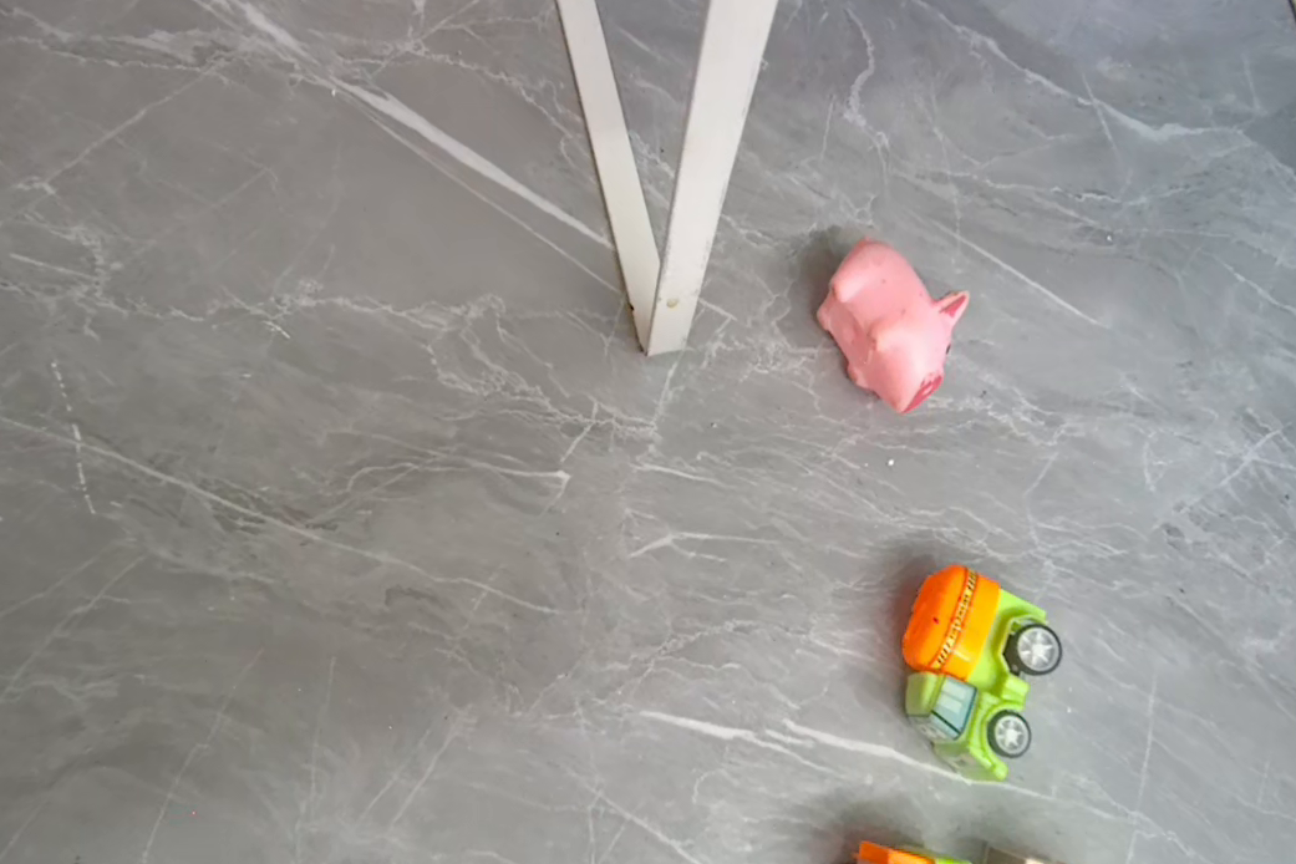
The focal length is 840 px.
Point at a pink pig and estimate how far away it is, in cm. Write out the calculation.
Position in the image: (882, 320)
Edge pixels: (831, 288), (944, 361)
Size in pixels = √((944 - 831)² + (361 - 288)²) = 135 px
Real size ≈ 3.8 cm
Depth = focal length × real size / size in pixels = 840 × 3.8 / 135 = 23.6 cm
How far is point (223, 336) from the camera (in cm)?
23.1
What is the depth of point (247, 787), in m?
0.211
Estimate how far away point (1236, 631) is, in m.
0.270
